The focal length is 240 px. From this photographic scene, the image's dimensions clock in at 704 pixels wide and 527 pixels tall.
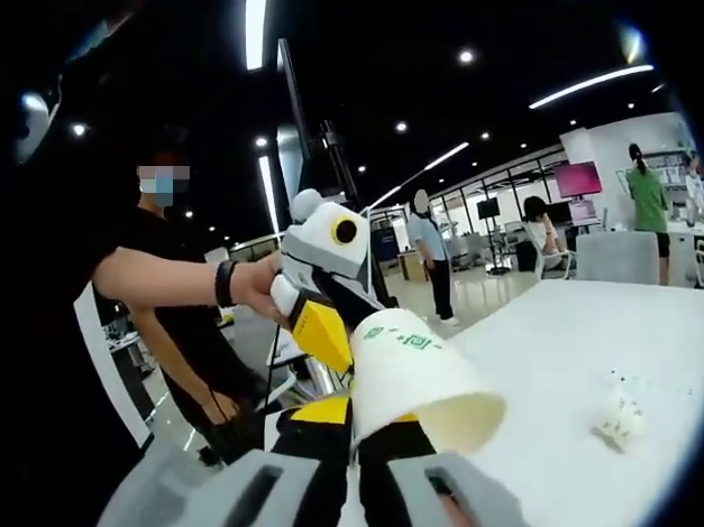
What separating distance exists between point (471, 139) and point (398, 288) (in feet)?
10.700

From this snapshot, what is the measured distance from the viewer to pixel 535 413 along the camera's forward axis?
0.233 metres

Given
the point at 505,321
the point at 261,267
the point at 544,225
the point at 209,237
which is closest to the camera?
the point at 261,267

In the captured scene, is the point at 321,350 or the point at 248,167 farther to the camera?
the point at 248,167

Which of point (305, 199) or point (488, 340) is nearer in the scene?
point (305, 199)

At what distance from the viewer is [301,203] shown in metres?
0.231

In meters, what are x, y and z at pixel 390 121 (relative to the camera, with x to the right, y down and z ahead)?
(0.565, -2.168, 3.074)

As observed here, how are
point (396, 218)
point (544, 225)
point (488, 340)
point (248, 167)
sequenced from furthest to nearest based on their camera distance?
1. point (396, 218)
2. point (248, 167)
3. point (544, 225)
4. point (488, 340)

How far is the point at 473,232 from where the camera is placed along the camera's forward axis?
193.51 inches

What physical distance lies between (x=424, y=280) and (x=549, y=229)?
329.6 centimetres

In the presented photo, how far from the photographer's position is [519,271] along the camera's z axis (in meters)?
3.375

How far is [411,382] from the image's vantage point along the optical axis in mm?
70

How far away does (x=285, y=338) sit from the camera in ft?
1.878

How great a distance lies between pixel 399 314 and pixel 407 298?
3.858 metres

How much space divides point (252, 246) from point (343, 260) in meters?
5.517

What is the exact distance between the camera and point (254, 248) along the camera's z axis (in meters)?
5.210

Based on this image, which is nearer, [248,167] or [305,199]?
[305,199]

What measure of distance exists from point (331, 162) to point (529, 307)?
2.613 ft

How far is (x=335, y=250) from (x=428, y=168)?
4761 millimetres

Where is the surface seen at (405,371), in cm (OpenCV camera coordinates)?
(2.0, 3.9, 7.7)

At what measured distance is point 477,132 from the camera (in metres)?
3.230

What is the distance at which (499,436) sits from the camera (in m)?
0.228

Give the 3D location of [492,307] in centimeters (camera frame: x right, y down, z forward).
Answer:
(166.2, 49.8, 239.9)
